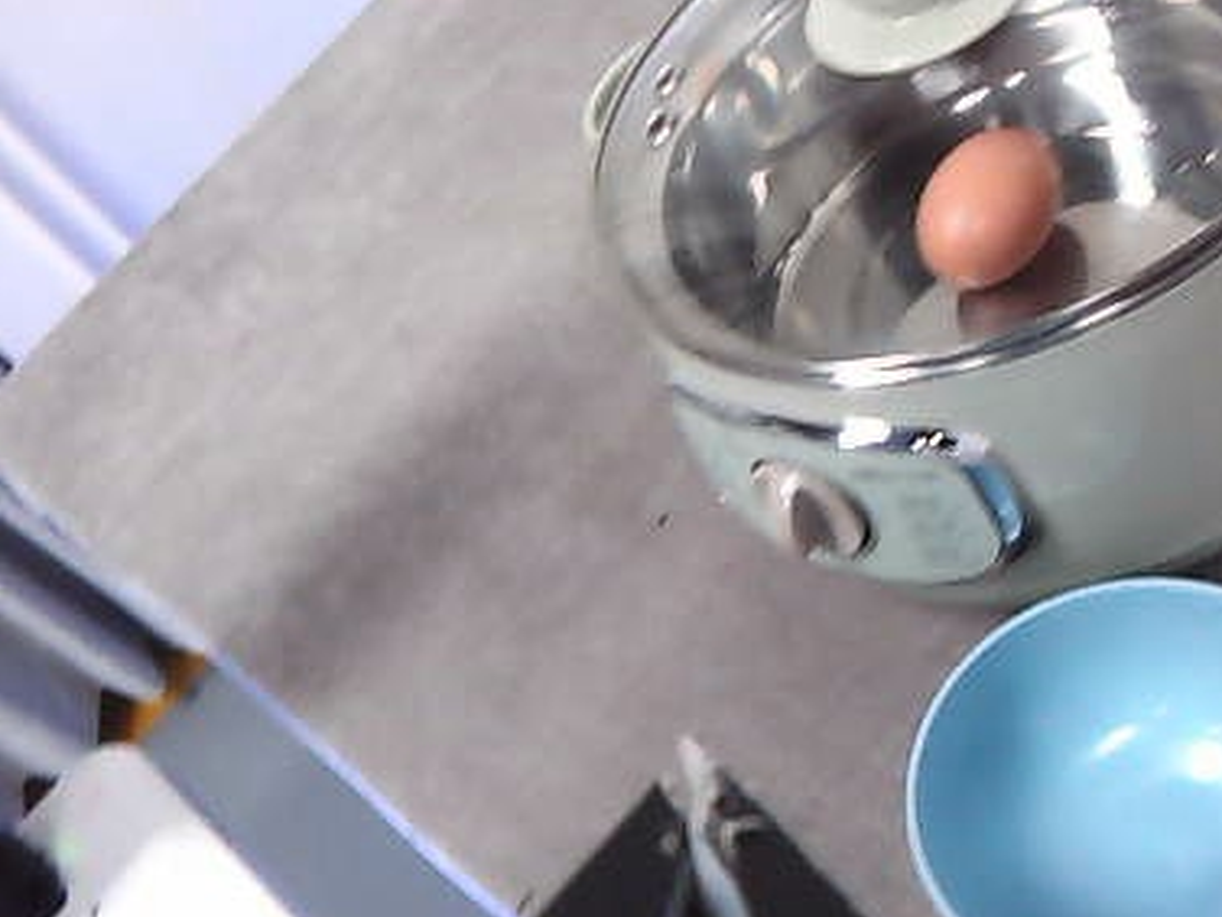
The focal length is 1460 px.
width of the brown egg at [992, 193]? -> It measures about 45 mm.
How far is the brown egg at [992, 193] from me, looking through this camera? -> I'd estimate 471 mm.
